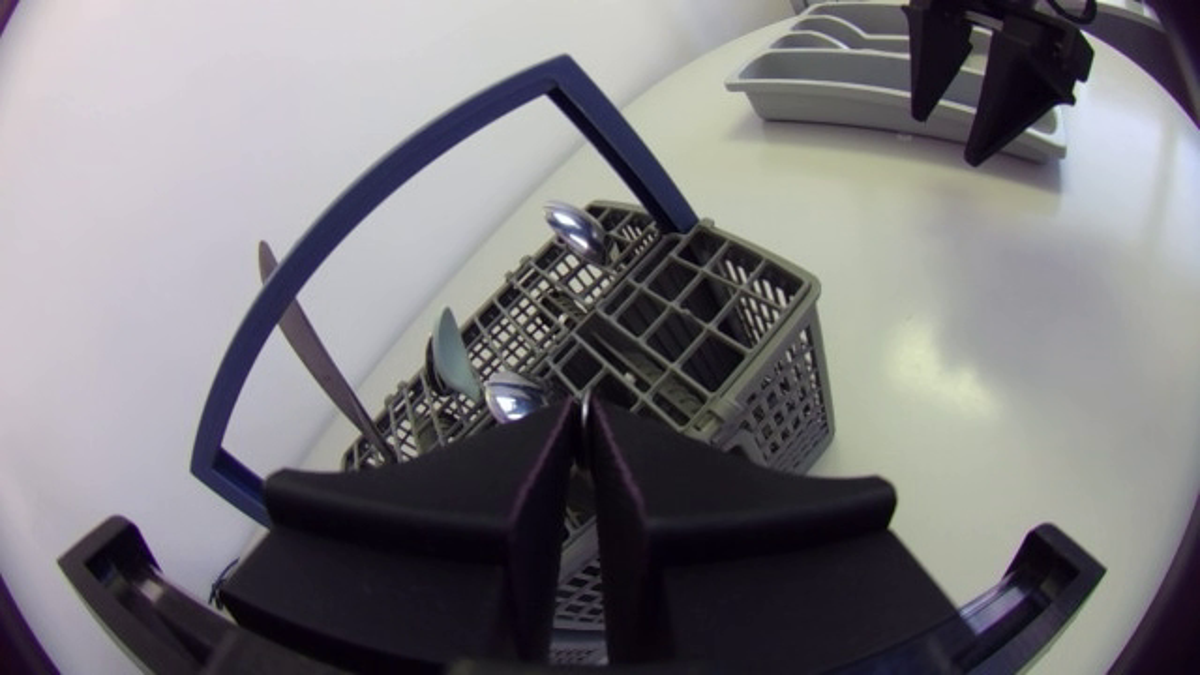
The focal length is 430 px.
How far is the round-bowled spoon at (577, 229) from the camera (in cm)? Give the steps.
Real size ≈ 3.5 cm
Opposite edges: (548, 205), (608, 256)
Size in the image = √((608 - 548)² + (256 - 205)²) = 79 px
Distance = focal length × real size / size in the image = 430 × 3.5 / 79 = 19.1 cm
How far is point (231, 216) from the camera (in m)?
0.41
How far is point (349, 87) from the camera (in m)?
0.46
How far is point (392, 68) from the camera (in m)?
0.48
